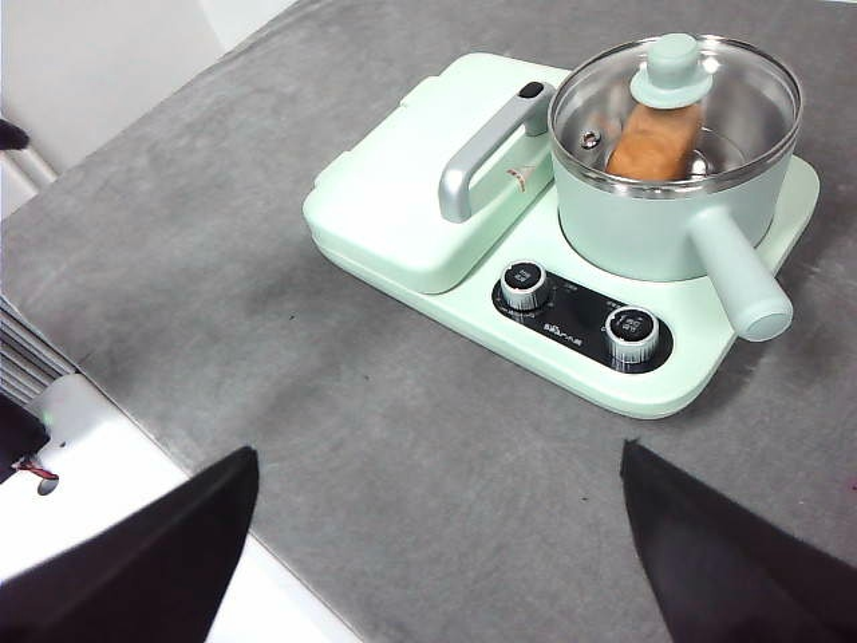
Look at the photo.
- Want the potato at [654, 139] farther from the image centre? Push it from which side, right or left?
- left
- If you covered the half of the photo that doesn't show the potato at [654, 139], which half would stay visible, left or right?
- right
